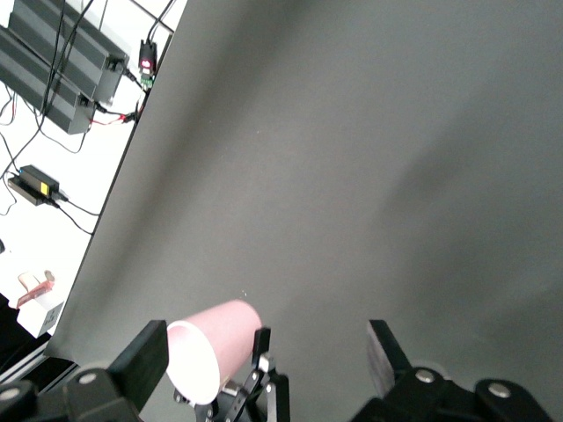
Query: Camera distance of the point at (297, 156)?
A) 284 mm
B) 186 mm
C) 662 mm
D) 434 mm
Result: C)
Query: At what distance from the camera does the cup seen at (215, 345) appear?
A) 304 mm
B) 210 mm
Result: A)
Query: Please report the distance between the lens and the point at (208, 301).
A) 234 mm
B) 880 mm
C) 453 mm
D) 120 mm
Result: B)
Query: Camera-to-point at (339, 153) range?
A) 209 mm
B) 364 mm
C) 634 mm
D) 120 mm
Result: C)
Query: What is the distance between the camera and the point at (497, 262)?
A) 1332 mm
B) 610 mm
Result: B)
